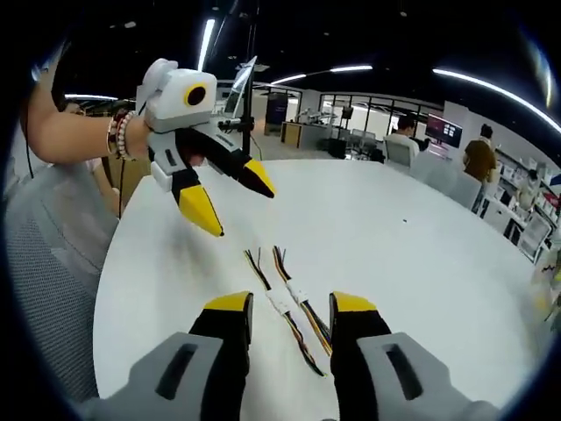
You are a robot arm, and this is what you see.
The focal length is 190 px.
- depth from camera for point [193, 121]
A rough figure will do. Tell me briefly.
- Somewhere near 7 in.
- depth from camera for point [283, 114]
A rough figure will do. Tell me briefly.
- Somewhere near 209 in.
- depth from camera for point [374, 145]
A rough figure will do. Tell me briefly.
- Somewhere near 177 in.
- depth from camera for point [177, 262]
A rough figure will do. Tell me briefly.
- Somewhere near 8 in.
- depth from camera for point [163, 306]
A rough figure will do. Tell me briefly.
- Somewhere near 6 in.
